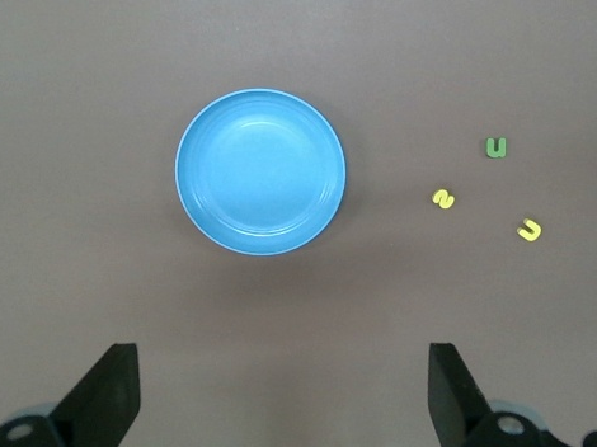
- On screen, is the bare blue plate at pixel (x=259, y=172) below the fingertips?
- no
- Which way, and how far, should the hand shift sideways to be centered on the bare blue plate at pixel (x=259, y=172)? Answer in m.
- 0.059 m left
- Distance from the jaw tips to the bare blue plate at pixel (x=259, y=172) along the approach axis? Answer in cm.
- ~43.2 cm
